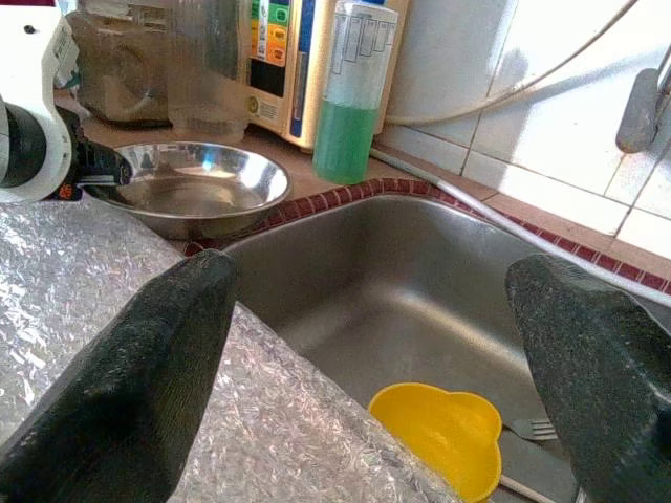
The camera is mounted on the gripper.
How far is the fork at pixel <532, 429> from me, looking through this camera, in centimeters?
about 39.3 centimeters

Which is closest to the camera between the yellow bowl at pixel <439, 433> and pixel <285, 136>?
the yellow bowl at pixel <439, 433>

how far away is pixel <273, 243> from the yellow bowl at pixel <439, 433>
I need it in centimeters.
about 21.4 centimeters

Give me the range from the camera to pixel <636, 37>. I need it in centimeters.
about 40.0 centimeters

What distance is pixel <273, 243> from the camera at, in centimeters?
about 37.3 centimeters

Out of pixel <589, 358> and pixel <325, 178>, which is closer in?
pixel <589, 358>

